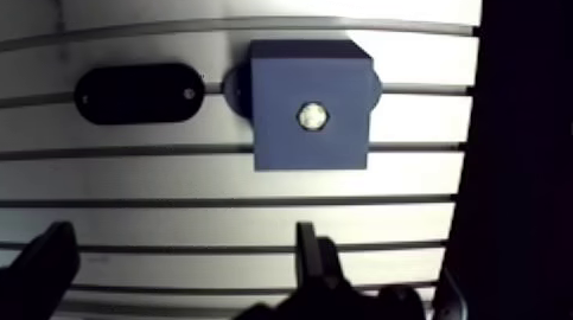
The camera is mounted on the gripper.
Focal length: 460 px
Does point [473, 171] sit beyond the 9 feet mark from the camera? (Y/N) N
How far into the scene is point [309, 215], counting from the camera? around 1.3 feet
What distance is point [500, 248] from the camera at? around 5.3 feet
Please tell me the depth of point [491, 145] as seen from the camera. around 4.8 feet
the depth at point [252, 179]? around 1.2 feet
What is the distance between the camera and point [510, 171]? around 4.9 feet
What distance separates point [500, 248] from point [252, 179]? around 5.1 feet
